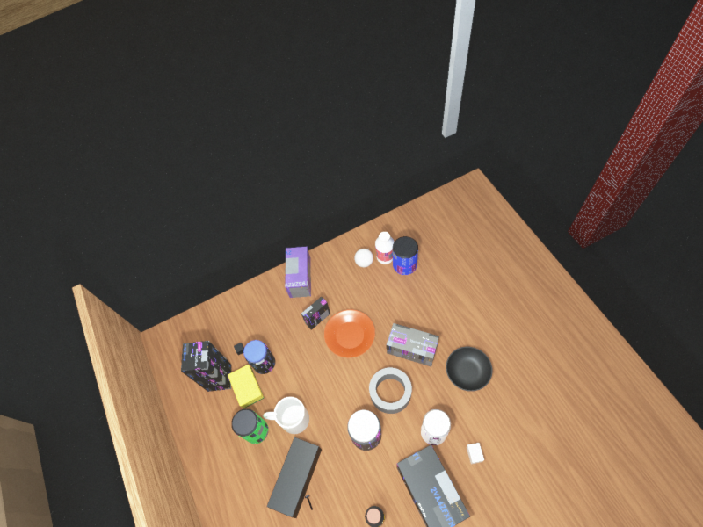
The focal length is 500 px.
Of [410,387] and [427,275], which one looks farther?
[427,275]

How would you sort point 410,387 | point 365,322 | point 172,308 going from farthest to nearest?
1. point 172,308
2. point 365,322
3. point 410,387

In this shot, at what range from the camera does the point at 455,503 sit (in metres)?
1.128

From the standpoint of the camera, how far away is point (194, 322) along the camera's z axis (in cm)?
149.1

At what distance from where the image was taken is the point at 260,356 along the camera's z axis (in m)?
1.305

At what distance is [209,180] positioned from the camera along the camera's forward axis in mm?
2718

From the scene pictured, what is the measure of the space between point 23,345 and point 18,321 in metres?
0.140

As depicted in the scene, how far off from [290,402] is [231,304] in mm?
371

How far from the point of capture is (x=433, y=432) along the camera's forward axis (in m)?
1.173

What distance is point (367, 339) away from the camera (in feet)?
4.627

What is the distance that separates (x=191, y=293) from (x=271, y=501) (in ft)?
4.602

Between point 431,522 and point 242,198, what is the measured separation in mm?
1933

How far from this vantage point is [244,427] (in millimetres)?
1213

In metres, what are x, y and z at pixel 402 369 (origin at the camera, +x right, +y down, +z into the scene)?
(0.138, 0.290, 1.374)

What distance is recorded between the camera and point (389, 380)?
1.362m

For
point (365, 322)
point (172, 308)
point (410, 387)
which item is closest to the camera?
point (410, 387)

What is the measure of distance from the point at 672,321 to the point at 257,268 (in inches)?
73.54

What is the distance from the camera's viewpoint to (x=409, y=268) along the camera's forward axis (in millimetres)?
1470

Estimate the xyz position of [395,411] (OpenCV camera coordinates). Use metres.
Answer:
(0.115, 0.384, 1.300)

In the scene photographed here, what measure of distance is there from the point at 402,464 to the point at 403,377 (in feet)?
0.728

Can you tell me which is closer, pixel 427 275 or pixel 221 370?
pixel 221 370

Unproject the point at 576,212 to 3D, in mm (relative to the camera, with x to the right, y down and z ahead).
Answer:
(1091, -246, 2437)
